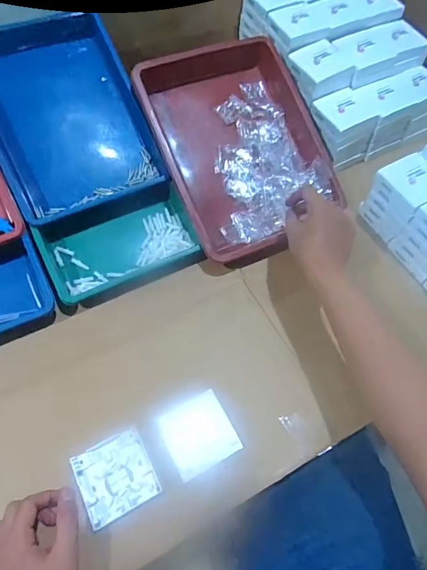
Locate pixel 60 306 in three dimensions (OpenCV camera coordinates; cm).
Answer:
(-22.9, 3.1, 57.7)

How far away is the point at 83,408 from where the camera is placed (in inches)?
22.32

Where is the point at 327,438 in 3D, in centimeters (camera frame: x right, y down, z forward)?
(14.8, 19.9, 50.2)

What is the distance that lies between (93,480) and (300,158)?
1.958 ft

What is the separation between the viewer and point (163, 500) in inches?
19.03

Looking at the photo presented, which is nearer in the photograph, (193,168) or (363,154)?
(193,168)

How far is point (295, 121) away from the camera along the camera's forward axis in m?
0.696

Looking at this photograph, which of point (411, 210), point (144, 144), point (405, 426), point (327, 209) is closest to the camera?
point (405, 426)

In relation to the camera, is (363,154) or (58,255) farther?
(363,154)

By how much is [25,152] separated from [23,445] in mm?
438

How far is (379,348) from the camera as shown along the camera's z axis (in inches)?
17.73

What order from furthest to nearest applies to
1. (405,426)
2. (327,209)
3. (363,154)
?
(363,154), (327,209), (405,426)

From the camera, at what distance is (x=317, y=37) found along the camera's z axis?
68.4 centimetres

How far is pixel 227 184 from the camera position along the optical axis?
0.663 m

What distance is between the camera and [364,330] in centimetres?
46.2

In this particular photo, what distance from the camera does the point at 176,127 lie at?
2.153 ft

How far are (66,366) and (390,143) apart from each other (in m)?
0.709

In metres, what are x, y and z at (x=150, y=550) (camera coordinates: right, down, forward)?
(-0.074, 0.313, 0.455)

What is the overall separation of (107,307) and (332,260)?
1.129 feet

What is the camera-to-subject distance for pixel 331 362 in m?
0.571

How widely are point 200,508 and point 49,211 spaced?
47.4cm

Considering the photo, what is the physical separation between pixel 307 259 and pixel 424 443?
0.800 ft

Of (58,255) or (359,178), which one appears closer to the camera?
(58,255)
